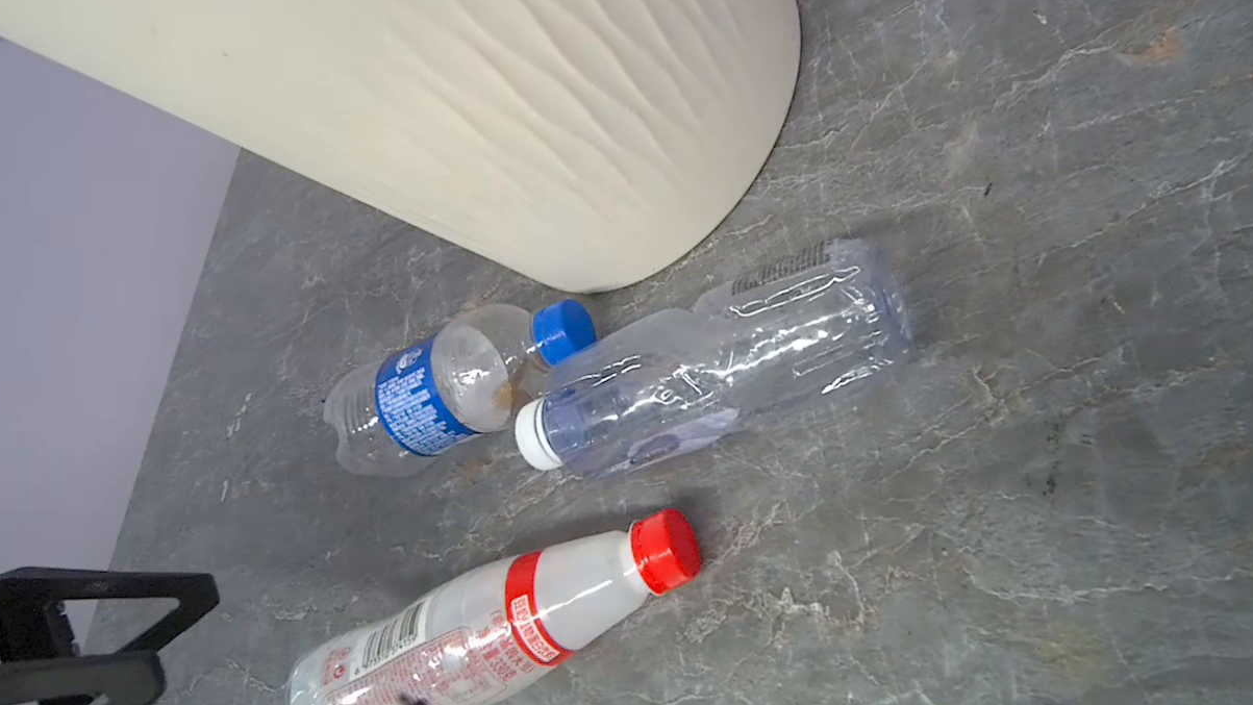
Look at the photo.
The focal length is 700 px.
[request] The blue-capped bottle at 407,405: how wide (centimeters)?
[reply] 5.4 centimeters
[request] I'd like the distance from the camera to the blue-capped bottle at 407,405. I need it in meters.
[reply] 0.360 meters
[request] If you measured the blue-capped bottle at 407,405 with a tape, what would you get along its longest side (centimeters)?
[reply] 15.3 centimeters
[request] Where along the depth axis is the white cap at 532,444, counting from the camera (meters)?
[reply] 0.324 meters
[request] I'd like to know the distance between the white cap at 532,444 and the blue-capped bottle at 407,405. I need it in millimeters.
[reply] 83 millimeters
